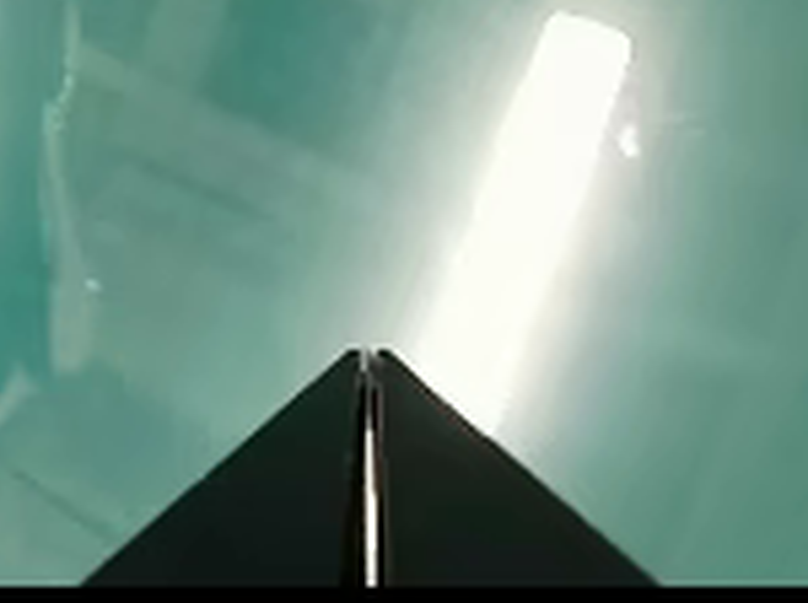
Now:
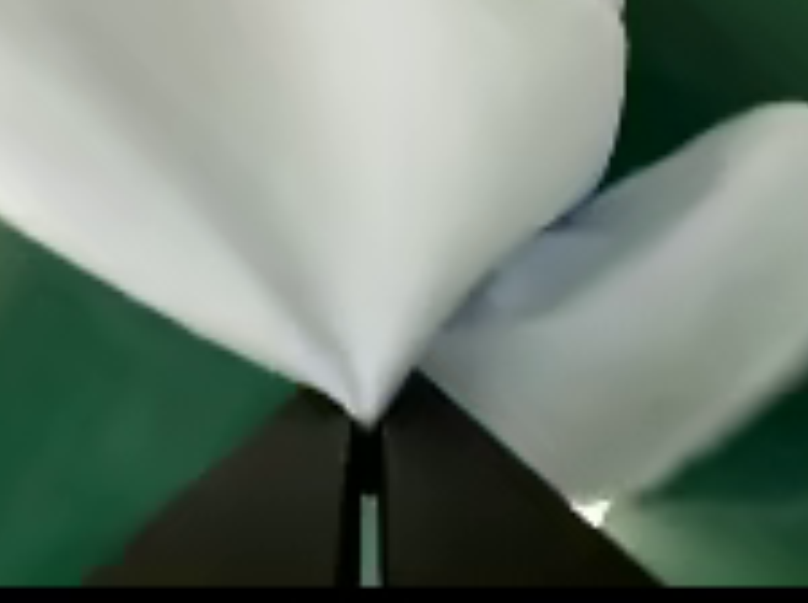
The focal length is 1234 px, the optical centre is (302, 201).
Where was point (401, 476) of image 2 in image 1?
on the gripper
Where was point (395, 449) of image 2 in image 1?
on the gripper
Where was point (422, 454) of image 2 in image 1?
on the gripper
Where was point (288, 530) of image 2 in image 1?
on the gripper
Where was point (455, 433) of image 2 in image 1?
on the gripper
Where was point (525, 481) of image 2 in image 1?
on the gripper
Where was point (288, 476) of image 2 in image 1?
on the gripper
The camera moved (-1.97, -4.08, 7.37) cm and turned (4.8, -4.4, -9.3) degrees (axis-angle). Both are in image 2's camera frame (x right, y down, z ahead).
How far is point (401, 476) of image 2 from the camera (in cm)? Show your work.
Same point in image 1: it moves with the camera, so can't triangulate
Depth ≈ 12.7 cm
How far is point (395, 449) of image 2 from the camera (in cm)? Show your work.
Same point in image 1: it moves with the camera, so can't triangulate
Depth ≈ 13.3 cm
